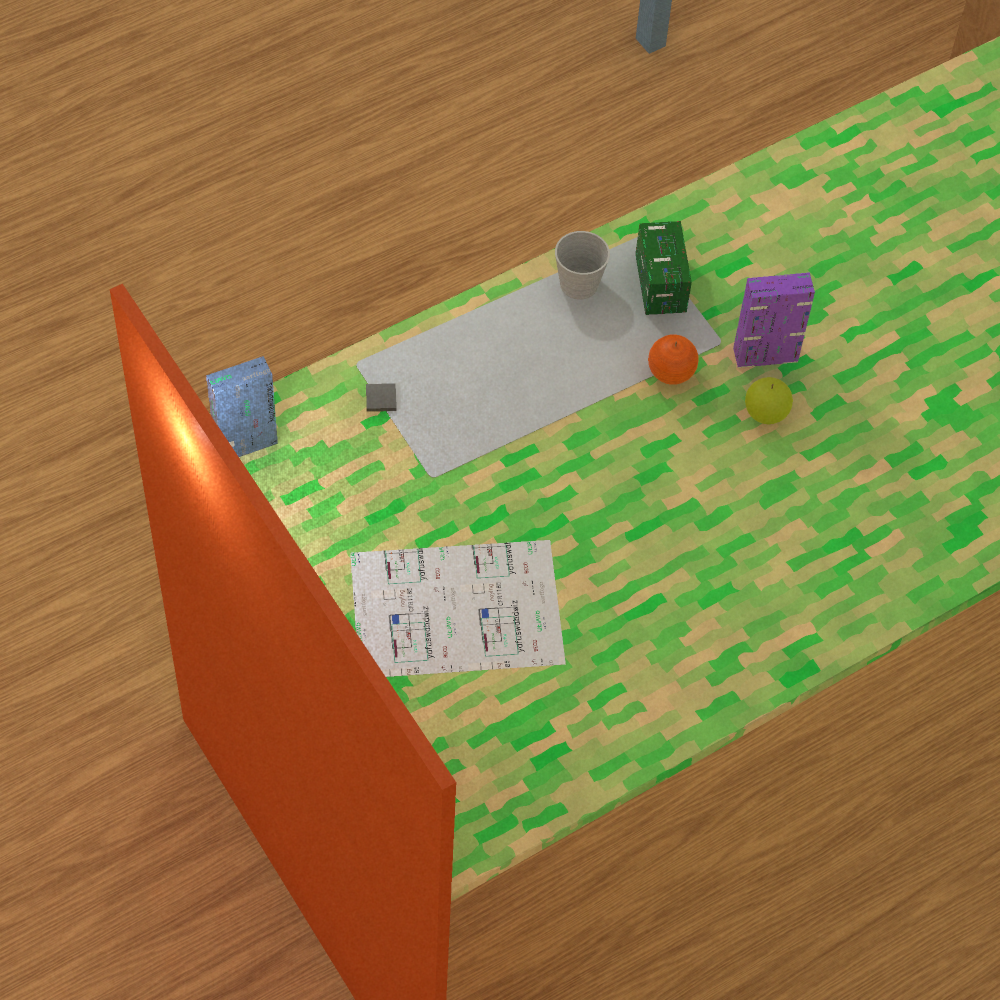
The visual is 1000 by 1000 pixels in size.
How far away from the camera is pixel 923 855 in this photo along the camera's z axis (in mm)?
4282

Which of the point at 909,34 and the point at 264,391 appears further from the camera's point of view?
the point at 909,34

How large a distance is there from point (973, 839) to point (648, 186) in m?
1.607

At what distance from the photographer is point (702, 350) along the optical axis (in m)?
3.710

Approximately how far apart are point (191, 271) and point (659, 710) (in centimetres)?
194.2

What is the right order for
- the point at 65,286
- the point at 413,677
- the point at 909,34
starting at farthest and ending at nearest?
1. the point at 909,34
2. the point at 65,286
3. the point at 413,677

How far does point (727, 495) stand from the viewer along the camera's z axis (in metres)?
3.570

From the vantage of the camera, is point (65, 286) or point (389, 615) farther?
point (65, 286)

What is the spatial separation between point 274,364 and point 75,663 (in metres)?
0.771

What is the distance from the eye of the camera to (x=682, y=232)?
3.733 m

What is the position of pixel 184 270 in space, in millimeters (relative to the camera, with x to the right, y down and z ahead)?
(-657, -478, 4927)

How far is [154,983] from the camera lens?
4102 millimetres

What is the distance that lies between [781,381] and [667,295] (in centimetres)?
23.6

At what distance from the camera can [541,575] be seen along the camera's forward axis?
348.4cm

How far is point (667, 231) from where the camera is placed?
3.732 m

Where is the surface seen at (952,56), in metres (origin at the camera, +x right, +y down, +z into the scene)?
(0.988, -0.969, 5.170)

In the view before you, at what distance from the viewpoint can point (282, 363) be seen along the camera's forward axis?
4810 mm
